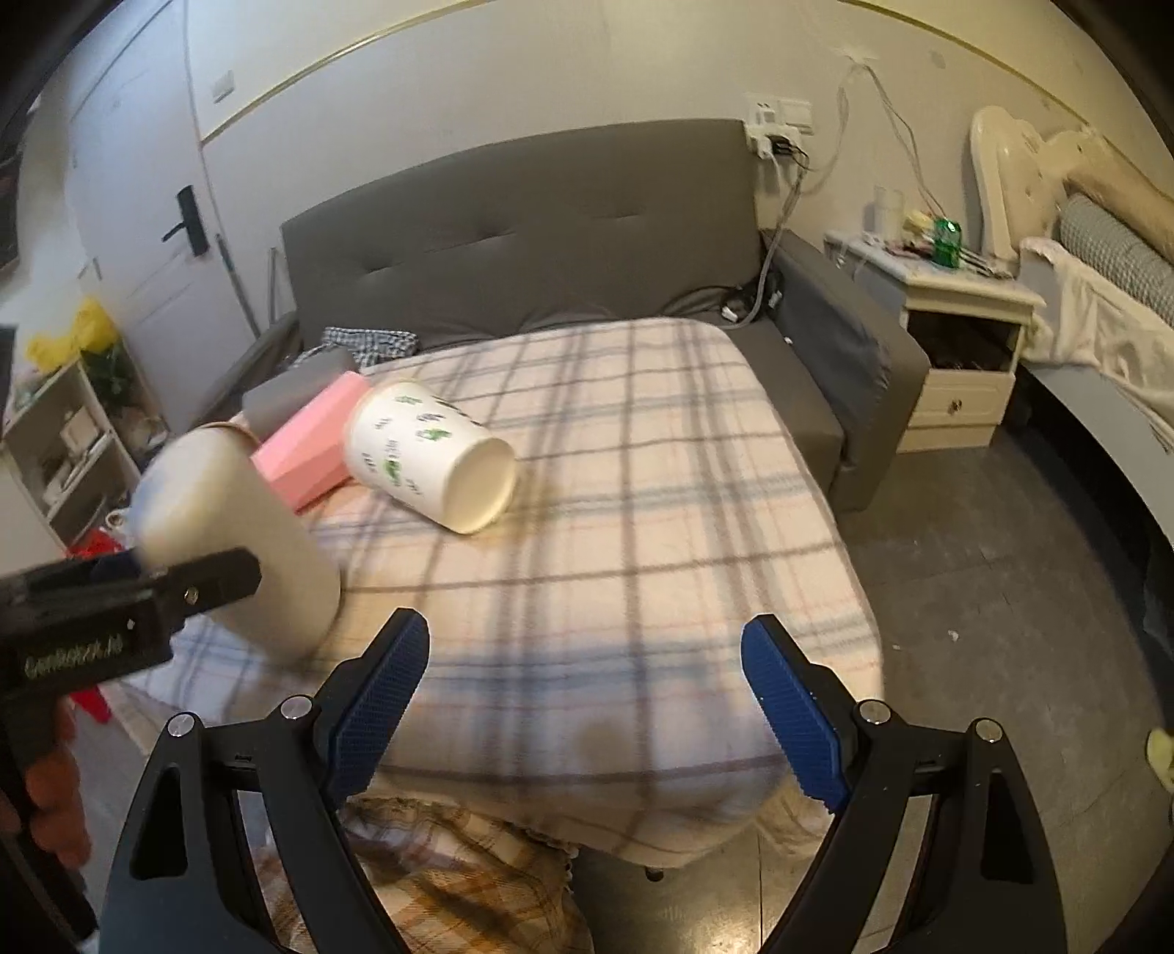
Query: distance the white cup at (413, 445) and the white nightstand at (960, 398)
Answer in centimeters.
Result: 116.0 cm.
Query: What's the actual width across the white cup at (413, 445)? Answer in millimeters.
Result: 56 mm.
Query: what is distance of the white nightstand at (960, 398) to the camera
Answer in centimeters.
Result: 79.6 cm.
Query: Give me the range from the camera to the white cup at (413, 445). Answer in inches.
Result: 8.3 in.
